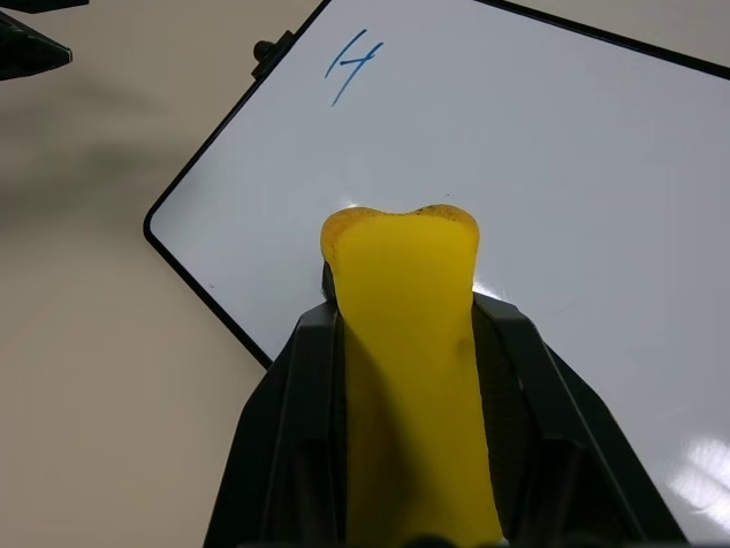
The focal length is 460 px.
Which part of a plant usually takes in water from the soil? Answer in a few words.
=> The roots
From where this photo was taken, how far away is the spot at <504, 345>? (in inches) No need to be exact. Say it as you would aloud.
=> Three inches
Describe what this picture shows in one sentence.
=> A black gripper holds a yellow sponge-like block over a black-edged whiteboard that has a small blue handwritten mark on it.
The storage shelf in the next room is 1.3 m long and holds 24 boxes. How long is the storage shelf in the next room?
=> 1.3 m
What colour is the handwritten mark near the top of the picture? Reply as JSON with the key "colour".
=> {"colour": "blue"}
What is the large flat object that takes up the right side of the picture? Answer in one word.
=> Whiteboard
please estimate depth for the eraser at <411, 343>
(in inches) No need to be exact. Say it as you would aloud.
=> Three inches
